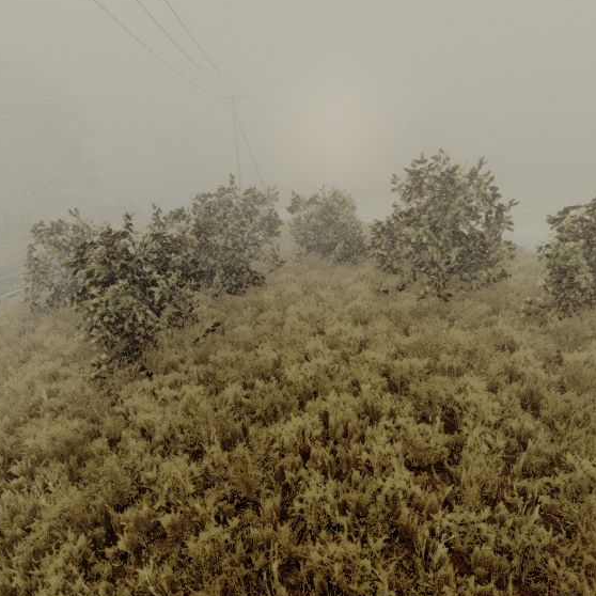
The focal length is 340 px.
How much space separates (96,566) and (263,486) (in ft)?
5.83

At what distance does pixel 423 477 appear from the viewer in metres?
3.74

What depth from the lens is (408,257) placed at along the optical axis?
10.3 meters

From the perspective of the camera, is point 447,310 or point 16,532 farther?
point 447,310

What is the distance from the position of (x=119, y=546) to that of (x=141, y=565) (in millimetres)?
334

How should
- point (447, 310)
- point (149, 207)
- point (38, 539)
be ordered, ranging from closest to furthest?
point (38, 539)
point (447, 310)
point (149, 207)

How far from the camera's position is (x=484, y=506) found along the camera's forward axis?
3.57m

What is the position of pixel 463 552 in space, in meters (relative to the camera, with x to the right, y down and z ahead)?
(1.61, 2.48, 3.26)

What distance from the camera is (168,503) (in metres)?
4.27

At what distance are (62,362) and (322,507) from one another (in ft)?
24.2

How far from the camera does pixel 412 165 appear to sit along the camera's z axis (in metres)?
7.76

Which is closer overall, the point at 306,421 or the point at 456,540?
the point at 456,540

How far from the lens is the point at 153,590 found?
3.05 meters

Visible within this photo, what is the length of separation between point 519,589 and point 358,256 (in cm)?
1184

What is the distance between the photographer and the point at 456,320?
7.61 metres

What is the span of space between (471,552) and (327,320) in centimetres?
538

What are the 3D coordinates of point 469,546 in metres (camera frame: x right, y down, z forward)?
(1.69, 2.45, 3.30)

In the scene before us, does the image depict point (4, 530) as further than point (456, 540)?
Yes

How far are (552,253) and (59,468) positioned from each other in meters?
8.88

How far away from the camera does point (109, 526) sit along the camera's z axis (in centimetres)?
401

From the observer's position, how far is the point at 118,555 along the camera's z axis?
12.2ft

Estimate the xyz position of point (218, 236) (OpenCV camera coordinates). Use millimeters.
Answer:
(-2259, -1756, 9881)

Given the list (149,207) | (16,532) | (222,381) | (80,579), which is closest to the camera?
(80,579)
